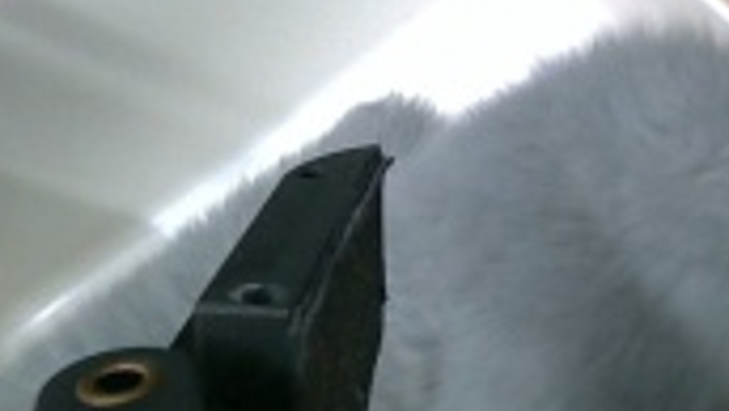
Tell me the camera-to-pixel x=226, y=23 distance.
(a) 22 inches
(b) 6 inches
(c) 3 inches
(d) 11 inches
d
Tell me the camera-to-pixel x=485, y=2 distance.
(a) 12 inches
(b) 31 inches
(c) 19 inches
a
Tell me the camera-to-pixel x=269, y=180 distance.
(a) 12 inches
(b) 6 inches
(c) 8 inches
a
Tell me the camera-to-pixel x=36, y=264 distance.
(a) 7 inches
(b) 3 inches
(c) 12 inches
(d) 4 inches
c
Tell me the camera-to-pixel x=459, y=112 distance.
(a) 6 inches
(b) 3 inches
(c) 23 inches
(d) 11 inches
d
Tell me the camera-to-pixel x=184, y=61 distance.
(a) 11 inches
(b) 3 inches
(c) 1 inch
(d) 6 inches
a
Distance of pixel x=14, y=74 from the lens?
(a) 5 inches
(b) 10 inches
b
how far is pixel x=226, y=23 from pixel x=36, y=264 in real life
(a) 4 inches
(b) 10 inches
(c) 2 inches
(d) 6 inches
a
